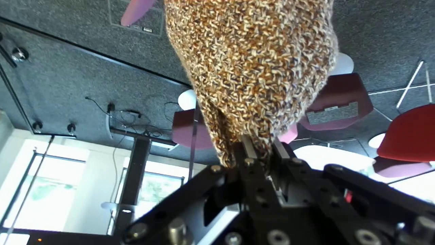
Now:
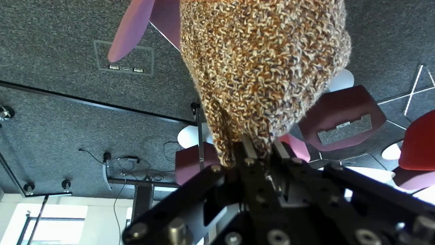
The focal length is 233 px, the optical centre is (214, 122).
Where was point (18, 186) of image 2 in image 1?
[28, 123]
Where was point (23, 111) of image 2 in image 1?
[36, 55]
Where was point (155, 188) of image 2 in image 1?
[152, 143]
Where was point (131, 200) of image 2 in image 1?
[129, 151]
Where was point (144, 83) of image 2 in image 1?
[152, 43]
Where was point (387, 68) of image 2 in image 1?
[387, 60]
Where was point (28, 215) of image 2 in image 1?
[34, 150]
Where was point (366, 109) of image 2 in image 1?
[355, 97]
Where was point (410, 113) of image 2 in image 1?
[403, 106]
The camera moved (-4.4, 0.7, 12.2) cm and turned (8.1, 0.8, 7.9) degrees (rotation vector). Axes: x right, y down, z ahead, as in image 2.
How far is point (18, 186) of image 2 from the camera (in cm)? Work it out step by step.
In image 1: (28, 123)
Lens distortion: small
Without the rotation = (28, 123) rotated by (-8.1, -0.8, -7.9) degrees = (23, 183)
Shift in x = 23 - 18 = 5 px, too small to triangulate
Estimated depth: about 232.9 cm
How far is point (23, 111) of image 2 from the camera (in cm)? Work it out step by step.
In image 1: (36, 55)
Lens distortion: small
Without the rotation = (36, 55) rotated by (-8.1, -0.8, -7.9) degrees = (30, 114)
Shift in x = 30 - 23 = 7 px, too small to triangulate
Estimated depth: about 171.4 cm
